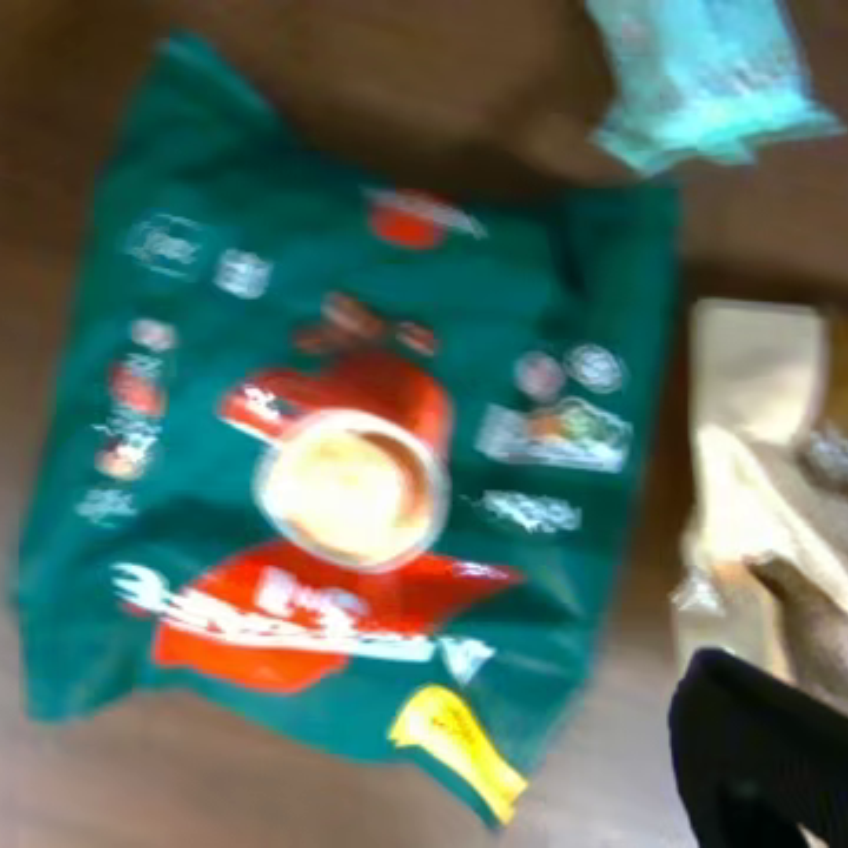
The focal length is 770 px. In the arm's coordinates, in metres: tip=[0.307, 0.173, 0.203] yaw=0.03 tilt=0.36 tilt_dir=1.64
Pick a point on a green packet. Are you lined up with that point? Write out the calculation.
Green packet: pixel (363, 363)
Where the gripper would land: (328, 487)
Error right in the image ≈ 0.010 m
Error up in the image ≈ 0.039 m
Image right, in the arm's axes = (cos(yaw), sin(yaw)) = (cos(0.03), sin(0.03)) = (1.000, 0.030)
Image up, in the arm's axes = (-sin(yaw), cos(yaw)) = (-0.030, 1.000)
Move = error right · image right + error up · image up = 0.010 · (1.000, 0.030) + 0.039 · (-0.030, 1.000) = (0.009, 0.039) m
New position = tip + move = (0.307, 0.173) + (0.009, 0.039) = (0.316, 0.212) m
Distance to move = √(0.009² + 0.039²) = 0.040 m
Lined up (within 0.02 m)? 0.040 ≥ 0.02, so no
